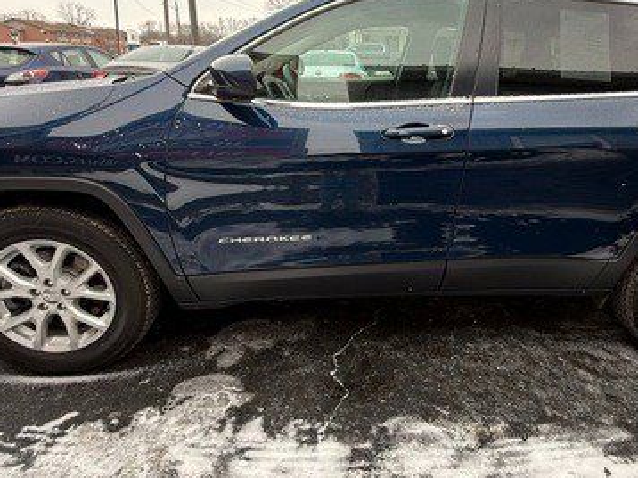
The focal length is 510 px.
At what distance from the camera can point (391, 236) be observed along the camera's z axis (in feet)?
7.57

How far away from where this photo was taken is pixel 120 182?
231 cm

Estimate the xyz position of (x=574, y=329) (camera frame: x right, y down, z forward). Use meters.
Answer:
(1.46, 0.51, 2.81)

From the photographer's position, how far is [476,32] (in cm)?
217

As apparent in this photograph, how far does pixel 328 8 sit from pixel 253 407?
180cm

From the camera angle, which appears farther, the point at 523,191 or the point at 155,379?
the point at 155,379

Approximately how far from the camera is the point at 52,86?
101 inches

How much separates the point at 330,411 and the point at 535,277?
1.13 metres

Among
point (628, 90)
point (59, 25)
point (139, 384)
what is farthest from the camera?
point (59, 25)

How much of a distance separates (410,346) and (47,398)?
5.54 feet

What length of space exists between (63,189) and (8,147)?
0.27 meters

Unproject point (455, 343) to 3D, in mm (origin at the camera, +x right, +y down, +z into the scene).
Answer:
(739, 549, 2730)

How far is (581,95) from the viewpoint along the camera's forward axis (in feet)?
6.97

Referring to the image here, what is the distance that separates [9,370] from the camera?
2772mm

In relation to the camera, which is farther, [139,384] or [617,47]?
[139,384]

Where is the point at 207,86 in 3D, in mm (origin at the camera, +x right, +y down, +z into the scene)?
(-468, -664, 2247)

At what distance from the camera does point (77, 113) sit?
7.56 feet

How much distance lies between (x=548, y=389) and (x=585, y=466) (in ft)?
1.50

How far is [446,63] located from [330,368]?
1.55 m

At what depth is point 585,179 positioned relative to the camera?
2.17 metres

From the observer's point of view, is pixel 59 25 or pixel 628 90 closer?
pixel 628 90

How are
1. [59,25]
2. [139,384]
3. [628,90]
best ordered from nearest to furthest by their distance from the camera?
1. [628,90]
2. [139,384]
3. [59,25]

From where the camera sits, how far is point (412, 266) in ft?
7.79
